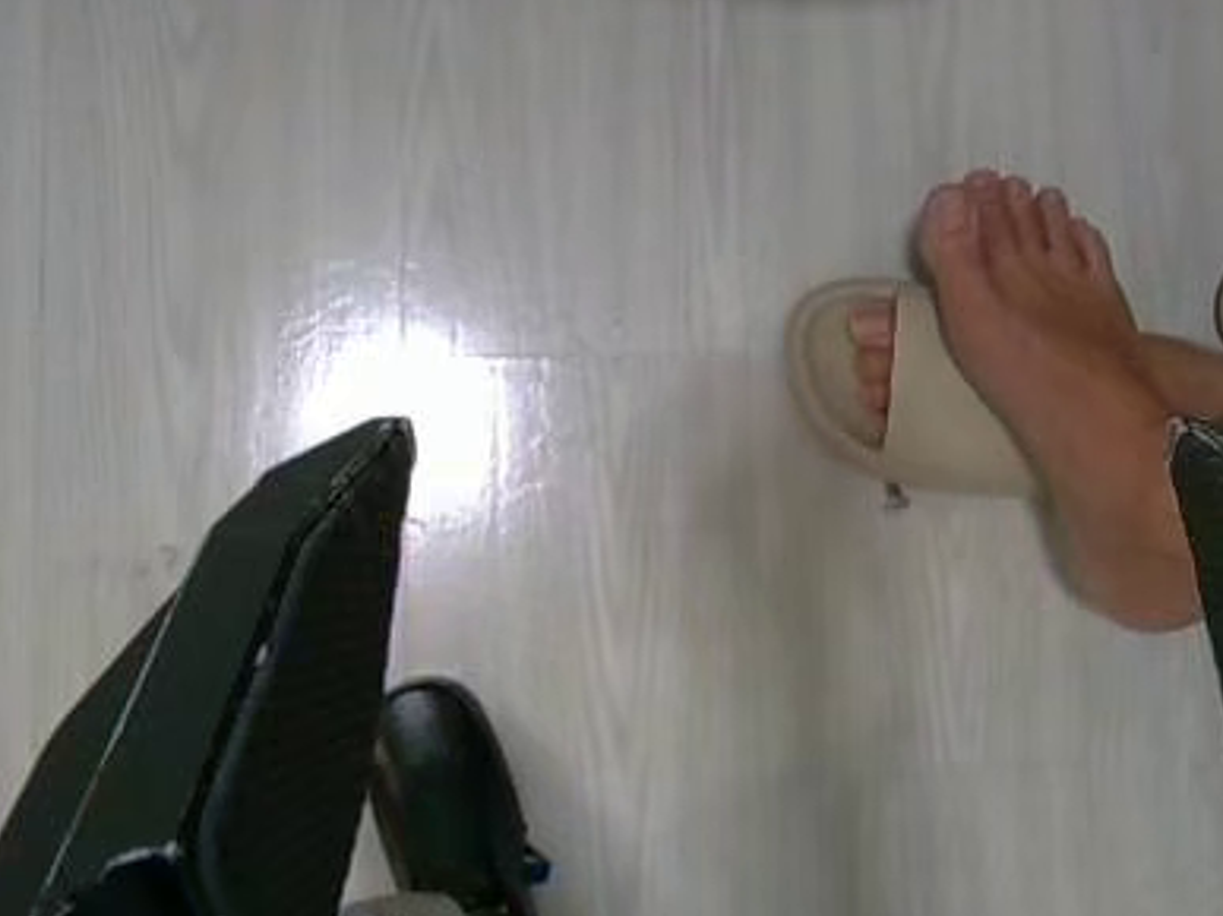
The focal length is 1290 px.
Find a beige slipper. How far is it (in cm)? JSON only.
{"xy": [946, 443], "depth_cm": 63.3}
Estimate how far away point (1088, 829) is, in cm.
66.2
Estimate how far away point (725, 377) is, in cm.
67.7
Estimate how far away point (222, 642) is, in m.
0.079
